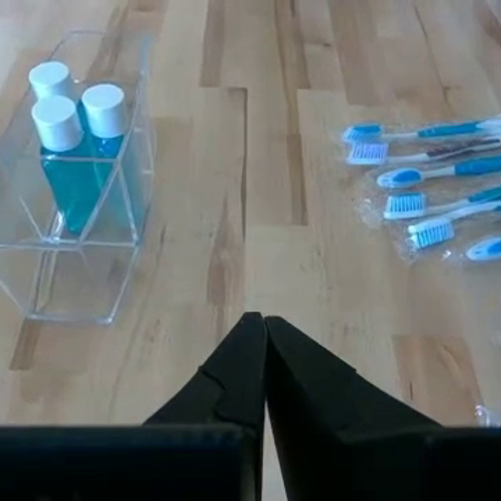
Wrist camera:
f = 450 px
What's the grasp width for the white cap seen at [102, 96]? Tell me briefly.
2.0 cm, roughly.
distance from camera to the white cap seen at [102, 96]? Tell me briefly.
24.1 cm, roughly.
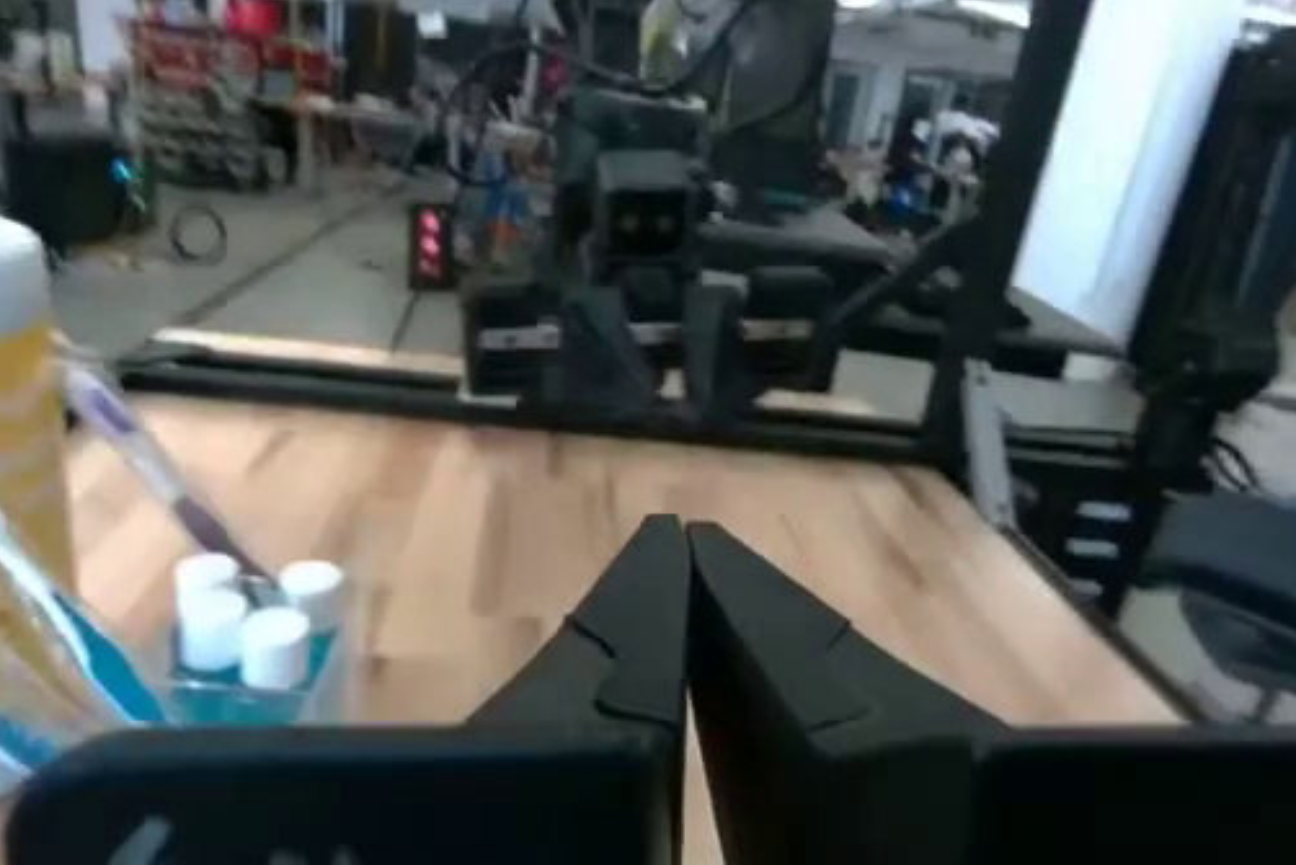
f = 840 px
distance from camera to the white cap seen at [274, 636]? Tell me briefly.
28.8 cm, roughly.
